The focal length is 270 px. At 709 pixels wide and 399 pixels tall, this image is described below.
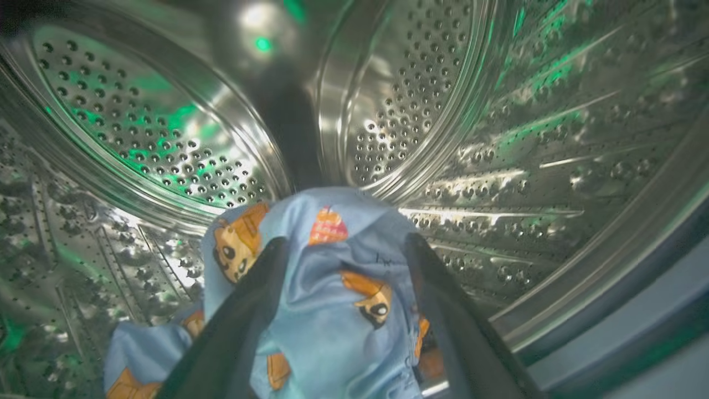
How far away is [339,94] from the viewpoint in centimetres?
30.4

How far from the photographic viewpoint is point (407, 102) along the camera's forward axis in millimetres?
332

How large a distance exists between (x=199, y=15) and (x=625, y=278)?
342 millimetres

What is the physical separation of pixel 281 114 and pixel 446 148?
0.710ft

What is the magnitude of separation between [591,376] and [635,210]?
0.074 meters

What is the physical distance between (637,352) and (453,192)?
264mm

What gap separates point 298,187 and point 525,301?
27.4cm

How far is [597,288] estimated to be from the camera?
0.117m

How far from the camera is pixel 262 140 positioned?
1.032 feet

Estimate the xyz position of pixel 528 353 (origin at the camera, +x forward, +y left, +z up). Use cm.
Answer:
(13.2, -8.8, -6.9)

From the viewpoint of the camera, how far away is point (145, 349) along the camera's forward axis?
0.572 ft

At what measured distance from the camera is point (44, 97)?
9.82 inches

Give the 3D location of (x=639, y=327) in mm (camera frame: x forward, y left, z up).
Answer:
(99, -112, -44)

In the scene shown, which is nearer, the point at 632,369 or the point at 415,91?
the point at 632,369

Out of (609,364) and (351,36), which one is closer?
(609,364)

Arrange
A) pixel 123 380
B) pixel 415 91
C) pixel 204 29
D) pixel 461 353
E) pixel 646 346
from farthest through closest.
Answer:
pixel 415 91 → pixel 204 29 → pixel 123 380 → pixel 646 346 → pixel 461 353

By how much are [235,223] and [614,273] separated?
174 millimetres

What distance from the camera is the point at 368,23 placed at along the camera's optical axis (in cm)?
26.3

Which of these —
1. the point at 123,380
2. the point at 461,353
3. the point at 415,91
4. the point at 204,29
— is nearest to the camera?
the point at 461,353

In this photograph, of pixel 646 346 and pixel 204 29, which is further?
pixel 204 29

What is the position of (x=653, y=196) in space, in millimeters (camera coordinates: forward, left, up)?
(108, -128, 7)

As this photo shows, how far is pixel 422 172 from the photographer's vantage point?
0.386 m

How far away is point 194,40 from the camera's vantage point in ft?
0.811
